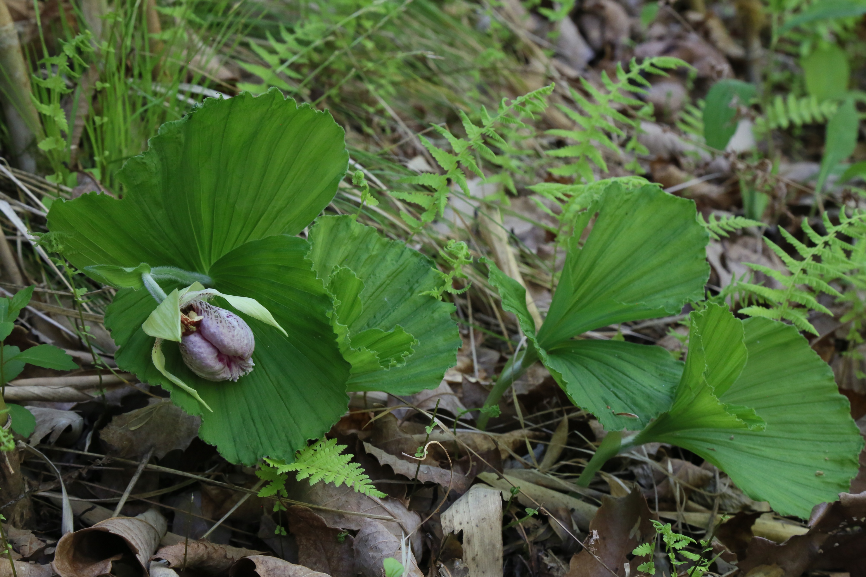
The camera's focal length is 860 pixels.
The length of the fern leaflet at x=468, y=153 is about 12.8 cm.
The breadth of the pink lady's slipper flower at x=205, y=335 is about 7.1 cm.
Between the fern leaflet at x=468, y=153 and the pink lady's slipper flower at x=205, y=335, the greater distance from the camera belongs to the fern leaflet.
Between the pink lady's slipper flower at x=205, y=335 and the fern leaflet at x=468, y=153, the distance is 23.8 cm.
